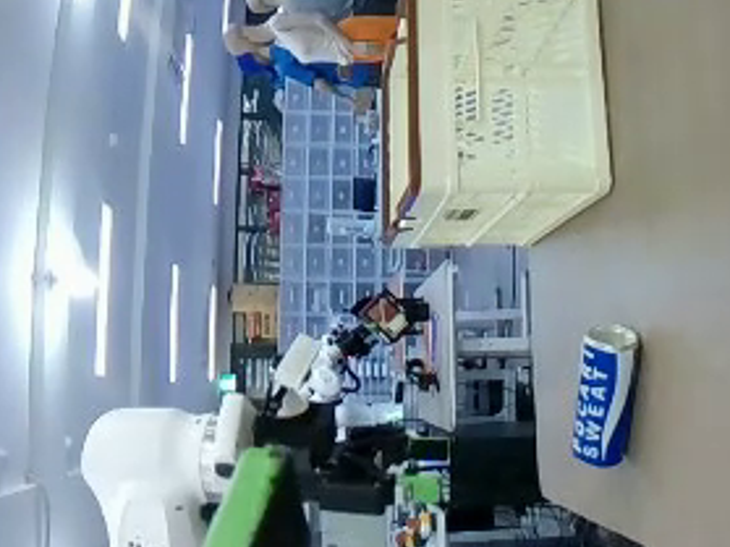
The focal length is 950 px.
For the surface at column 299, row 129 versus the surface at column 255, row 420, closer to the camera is the surface at column 255, row 420.
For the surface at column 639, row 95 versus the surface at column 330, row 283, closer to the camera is the surface at column 639, row 95.
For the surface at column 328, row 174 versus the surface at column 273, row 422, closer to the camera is the surface at column 273, row 422.
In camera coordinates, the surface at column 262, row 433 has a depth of 32.2 inches.
